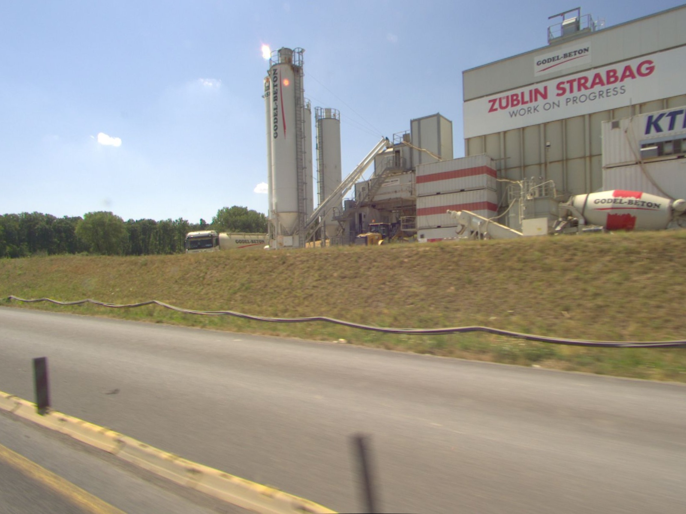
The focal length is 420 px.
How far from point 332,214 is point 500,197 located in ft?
68.5

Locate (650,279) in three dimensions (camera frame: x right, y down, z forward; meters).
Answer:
(7.34, 0.50, 9.65)

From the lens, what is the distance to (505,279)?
11.6 meters

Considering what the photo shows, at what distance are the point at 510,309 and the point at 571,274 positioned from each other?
192 cm

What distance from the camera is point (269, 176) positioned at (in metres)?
41.6

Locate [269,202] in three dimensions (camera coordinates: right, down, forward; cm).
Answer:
(-711, -506, 4165)

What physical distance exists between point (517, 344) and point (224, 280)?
12.7m

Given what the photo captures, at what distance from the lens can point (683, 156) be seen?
2384 cm

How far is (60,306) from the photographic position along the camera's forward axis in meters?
18.2

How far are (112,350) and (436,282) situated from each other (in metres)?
8.48

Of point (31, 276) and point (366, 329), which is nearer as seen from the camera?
point (366, 329)

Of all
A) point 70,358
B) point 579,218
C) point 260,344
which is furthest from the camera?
point 579,218

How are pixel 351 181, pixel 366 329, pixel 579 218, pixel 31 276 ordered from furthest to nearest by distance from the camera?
1. pixel 351 181
2. pixel 31 276
3. pixel 579 218
4. pixel 366 329

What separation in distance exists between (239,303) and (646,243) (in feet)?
42.8

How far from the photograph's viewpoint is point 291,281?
1583 centimetres

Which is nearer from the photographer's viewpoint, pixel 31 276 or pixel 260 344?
pixel 260 344

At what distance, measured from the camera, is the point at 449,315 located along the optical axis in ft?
36.4

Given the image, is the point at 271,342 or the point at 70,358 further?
the point at 271,342

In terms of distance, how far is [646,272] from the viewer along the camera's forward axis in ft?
32.3

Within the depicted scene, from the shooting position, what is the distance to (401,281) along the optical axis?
524 inches

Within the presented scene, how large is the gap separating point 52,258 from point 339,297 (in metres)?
27.2

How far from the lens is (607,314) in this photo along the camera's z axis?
30.5 feet

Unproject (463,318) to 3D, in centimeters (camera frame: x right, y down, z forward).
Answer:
(316, 153, 1078)
